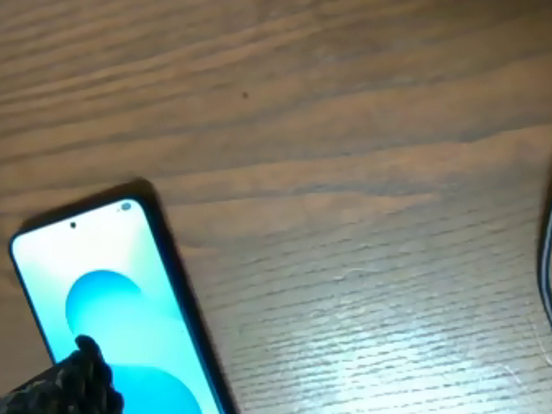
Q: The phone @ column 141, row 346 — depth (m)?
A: 0.255 metres.
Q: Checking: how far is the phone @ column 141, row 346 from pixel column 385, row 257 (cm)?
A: 11.8 centimetres.
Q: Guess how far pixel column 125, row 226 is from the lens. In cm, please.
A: 24.8 centimetres.
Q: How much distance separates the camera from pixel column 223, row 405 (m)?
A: 0.257 metres.
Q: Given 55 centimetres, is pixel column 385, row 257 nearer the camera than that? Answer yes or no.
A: Yes.
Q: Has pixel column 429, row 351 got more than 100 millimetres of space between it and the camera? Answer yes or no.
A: Yes.
